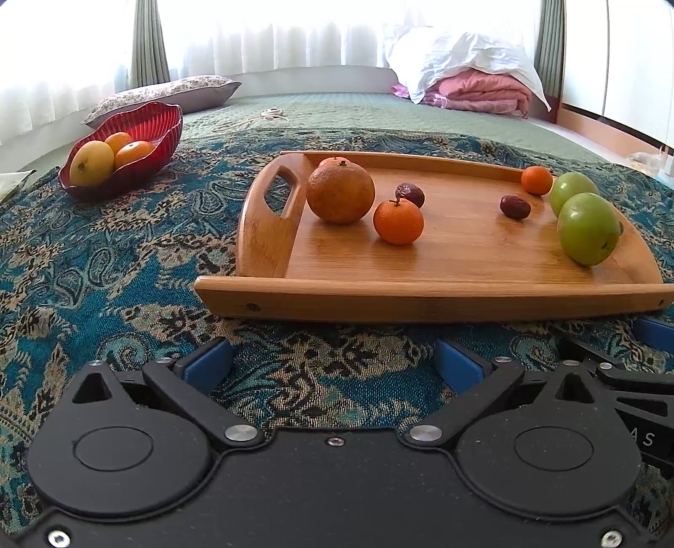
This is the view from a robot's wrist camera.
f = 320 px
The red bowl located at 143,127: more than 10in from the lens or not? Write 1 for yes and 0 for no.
1
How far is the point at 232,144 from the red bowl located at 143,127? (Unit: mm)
168mm.
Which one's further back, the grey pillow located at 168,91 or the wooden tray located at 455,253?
The grey pillow.
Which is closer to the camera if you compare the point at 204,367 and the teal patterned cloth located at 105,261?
The point at 204,367.
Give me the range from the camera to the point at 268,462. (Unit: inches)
2.0in.
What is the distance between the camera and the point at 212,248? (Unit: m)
0.224m.
